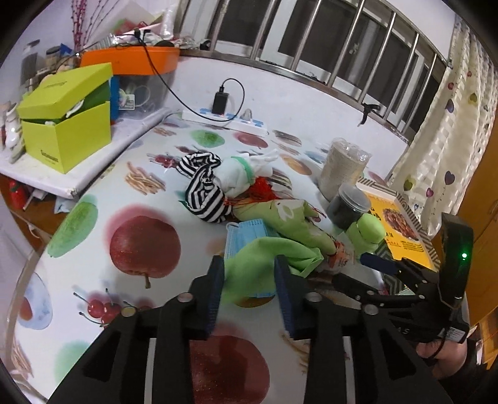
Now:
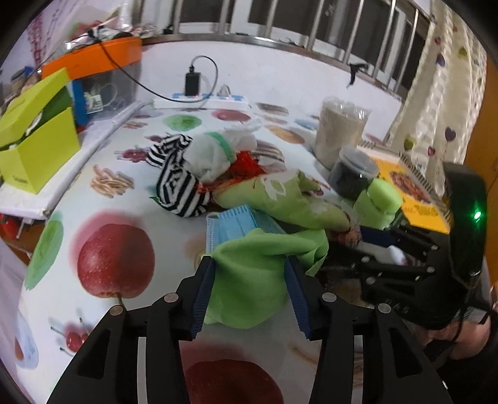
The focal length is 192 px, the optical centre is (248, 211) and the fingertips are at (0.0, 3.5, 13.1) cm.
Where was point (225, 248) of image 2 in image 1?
[241, 251]
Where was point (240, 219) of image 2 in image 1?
[256, 230]
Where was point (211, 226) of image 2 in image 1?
[231, 232]
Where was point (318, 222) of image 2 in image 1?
[313, 242]
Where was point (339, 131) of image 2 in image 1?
[342, 169]
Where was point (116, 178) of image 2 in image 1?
[149, 178]
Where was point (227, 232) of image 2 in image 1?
[244, 239]
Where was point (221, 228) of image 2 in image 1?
[239, 236]
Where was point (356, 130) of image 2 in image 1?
[357, 170]
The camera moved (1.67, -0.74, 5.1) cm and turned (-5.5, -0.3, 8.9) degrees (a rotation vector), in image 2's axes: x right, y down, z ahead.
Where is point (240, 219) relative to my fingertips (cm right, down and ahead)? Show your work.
In image 1: (256, 230)
Lens distortion: too large to triangulate
Depth ~ 14.9 cm
Right of the camera = (x - centre x) * depth / focal length = (240 - 248) * 14.9 / 192 = -0.6 cm
Down from the camera = (y - centre y) * depth / focal length = (219 - 211) * 14.9 / 192 = 0.6 cm
From the fingertips = (right, down, depth) - fingertips = (-0.6, 0.6, 14.9) - (0.0, 3.5, 13.1) = (-0.6, -2.9, 1.8) cm
Between the fingers? no
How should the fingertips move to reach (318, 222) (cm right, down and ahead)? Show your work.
In image 1: (313, 242)
Lens distortion: too large to triangulate
Depth ~ 14.4 cm
Right of the camera ~ 5.5 cm
Down from the camera ~ 0.9 cm
From the fingertips = (right, down, depth) - fingertips = (5.5, 0.9, 14.4) - (0.0, 3.5, 13.1) = (5.5, -2.6, 1.3) cm
Between the fingers? no
